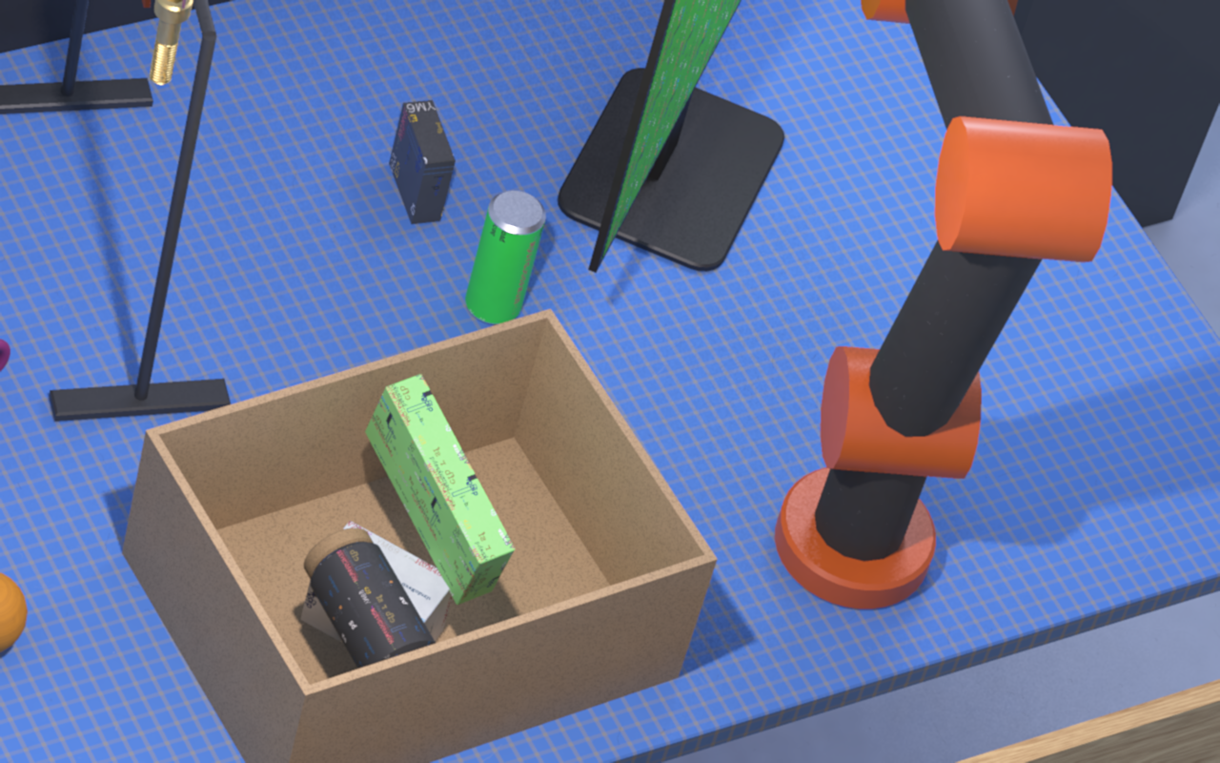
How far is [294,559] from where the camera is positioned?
4578 mm

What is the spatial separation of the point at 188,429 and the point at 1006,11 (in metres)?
0.78

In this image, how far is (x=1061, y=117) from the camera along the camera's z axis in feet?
16.81

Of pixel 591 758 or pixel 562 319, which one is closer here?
pixel 591 758

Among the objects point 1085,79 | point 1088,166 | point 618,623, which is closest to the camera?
point 1088,166

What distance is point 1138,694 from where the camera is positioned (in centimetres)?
584.8

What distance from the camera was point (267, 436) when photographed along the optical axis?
4510 mm

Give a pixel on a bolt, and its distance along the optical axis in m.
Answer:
[167, 37], 4.422 m

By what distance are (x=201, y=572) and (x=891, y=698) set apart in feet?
5.05

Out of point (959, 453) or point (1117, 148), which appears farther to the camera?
point (1117, 148)

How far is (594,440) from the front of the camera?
457.7 cm

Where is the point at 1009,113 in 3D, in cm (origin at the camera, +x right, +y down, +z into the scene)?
(32.5, -21.8, 423.1)

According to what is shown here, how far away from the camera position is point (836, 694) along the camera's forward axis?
4.61 metres

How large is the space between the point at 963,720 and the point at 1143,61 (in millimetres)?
822

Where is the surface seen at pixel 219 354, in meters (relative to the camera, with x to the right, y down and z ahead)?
(-0.354, -0.025, 4.718)

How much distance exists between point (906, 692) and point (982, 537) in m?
1.05

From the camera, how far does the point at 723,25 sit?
4.86 meters

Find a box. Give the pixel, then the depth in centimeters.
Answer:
(439, 489), 443.6 centimeters

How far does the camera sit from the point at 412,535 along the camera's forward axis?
15.160 feet
